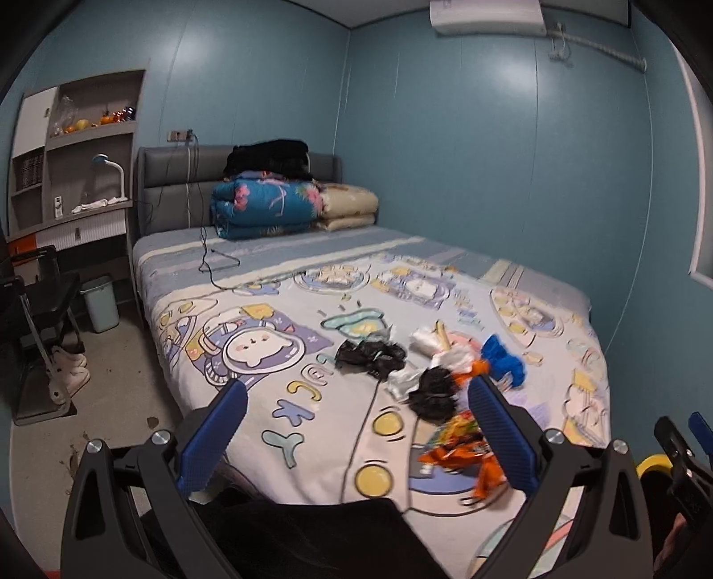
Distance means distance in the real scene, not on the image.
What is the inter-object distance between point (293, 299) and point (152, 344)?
1.031 m

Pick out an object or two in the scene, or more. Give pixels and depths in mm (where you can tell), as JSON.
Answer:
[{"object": "bright blue bag", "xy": [503, 356], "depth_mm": 472}, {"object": "bed", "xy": [557, 320], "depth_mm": 693}, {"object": "orange snack wrapper", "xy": [459, 454], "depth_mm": 282}, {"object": "white plastic wad", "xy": [428, 340], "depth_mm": 542}, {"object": "pale bin", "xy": [100, 303]}]

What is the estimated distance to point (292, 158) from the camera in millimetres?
1562

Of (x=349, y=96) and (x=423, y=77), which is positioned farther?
(x=349, y=96)

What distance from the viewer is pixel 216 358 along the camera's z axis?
0.471 metres

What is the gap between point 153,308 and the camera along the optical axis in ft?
2.350

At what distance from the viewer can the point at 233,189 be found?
1347 mm

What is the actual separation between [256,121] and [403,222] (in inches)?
58.79

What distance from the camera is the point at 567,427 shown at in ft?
1.060

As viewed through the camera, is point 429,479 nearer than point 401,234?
Yes

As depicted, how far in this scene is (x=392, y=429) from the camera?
1.160 ft

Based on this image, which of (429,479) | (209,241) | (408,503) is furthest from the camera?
(209,241)

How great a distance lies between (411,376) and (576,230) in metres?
1.651

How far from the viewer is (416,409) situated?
15.16 inches

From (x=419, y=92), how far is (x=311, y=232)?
1464 millimetres

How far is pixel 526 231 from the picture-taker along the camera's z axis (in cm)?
151.4

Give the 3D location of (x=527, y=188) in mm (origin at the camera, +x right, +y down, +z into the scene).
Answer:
(1113, -744, 1421)

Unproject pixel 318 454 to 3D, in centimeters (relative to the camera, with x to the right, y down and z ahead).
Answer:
(-4.9, 19.5, 31.2)
